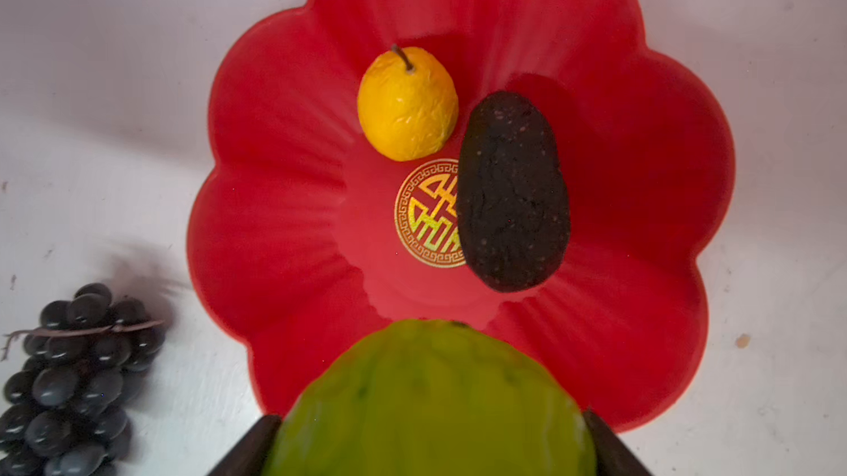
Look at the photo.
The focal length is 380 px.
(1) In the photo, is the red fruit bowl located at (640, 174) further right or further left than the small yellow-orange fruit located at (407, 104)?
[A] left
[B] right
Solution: [B] right
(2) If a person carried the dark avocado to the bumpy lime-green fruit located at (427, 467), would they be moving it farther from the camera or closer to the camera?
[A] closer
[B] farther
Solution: [A] closer
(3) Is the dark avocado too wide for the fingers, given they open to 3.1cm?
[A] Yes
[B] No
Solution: [A] Yes
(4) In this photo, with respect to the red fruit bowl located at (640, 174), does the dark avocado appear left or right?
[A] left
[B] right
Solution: [A] left
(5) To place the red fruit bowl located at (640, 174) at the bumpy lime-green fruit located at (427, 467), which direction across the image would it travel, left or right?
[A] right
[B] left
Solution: [B] left
